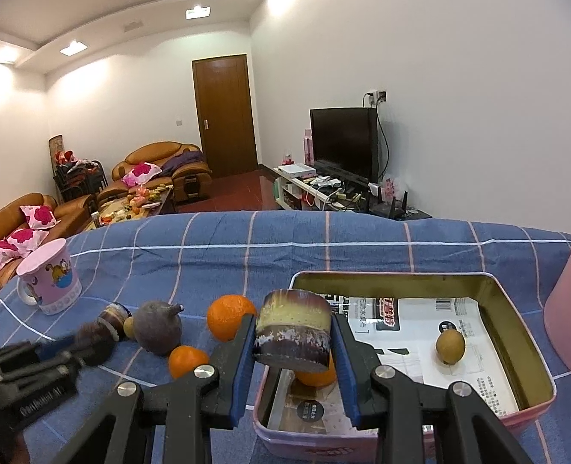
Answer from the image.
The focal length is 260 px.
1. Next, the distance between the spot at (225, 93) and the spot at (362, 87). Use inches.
My estimate is 117.5 in.
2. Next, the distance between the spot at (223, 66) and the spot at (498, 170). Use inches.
My estimate is 163.3 in.
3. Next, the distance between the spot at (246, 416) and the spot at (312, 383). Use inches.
My estimate is 2.2 in.
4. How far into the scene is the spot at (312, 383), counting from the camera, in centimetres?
Somewhere near 16.4 cm.
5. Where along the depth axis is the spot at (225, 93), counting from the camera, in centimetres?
Maybe 376.9 cm.
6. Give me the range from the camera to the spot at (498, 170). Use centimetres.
Maybe 79.5 cm.
